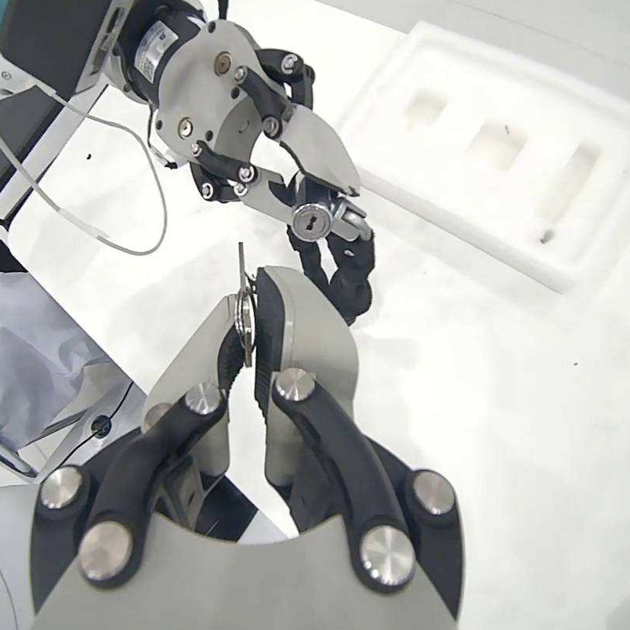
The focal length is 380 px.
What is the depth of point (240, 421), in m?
0.46
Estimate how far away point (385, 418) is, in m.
0.42
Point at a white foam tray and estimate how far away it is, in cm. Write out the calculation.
Pixel: (490, 144)
Opposite edges: (366, 84), (628, 213)
Size in the image = sqrt((628 - 366)**2 + (213 - 84)**2) = 292 px
Physical size ~ 32.0 cm
Depth = focal length * physical size / size in the image = 380 * 32.0 / 292 = 41.6 cm
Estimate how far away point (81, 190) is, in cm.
60.0
